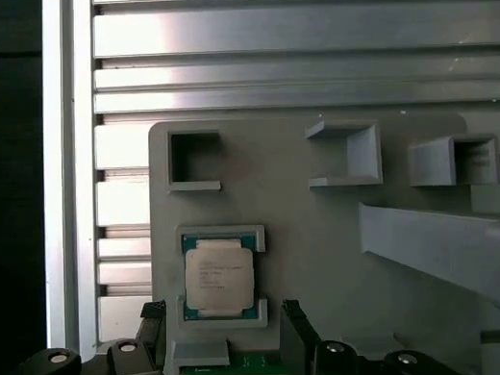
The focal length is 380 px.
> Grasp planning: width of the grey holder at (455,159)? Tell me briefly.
Looks like 2.9 centimetres.
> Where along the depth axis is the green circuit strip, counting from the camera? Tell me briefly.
Somewhere near 24.1 centimetres.
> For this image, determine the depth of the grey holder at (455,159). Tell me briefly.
Looks like 24.3 centimetres.
